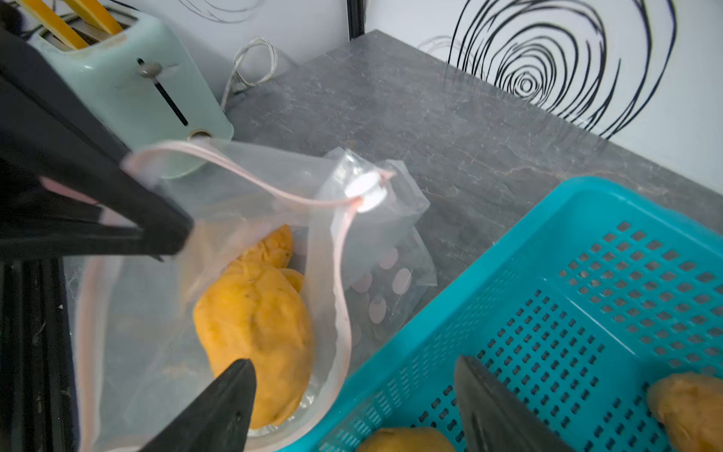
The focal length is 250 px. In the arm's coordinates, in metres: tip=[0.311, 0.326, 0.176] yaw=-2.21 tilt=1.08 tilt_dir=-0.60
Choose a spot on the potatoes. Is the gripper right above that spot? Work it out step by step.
Potatoes: pixel (254, 333)
Where the gripper would land: (363, 385)
Offset right in the image ≈ -0.055 m
Offset up in the image ≈ 0.019 m
Image right, in the arm's axes = (cos(yaw), sin(yaw)) = (cos(-2.21), sin(-2.21)) = (-0.597, -0.803)
Image up, in the arm's axes = (-sin(yaw), cos(yaw)) = (0.803, -0.597)
Move = offset right × image right + offset up × image up = -0.055 × (-0.597, -0.803) + 0.019 × (0.803, -0.597) = (0.048, 0.033) m
Target = tip + move = (0.311, 0.326) + (0.048, 0.033) = (0.359, 0.359) m
Distance to move = √(0.048² + 0.033²) = 0.058 m
Lined up (within 0.02 m)? 0.058 ≥ 0.02, so no
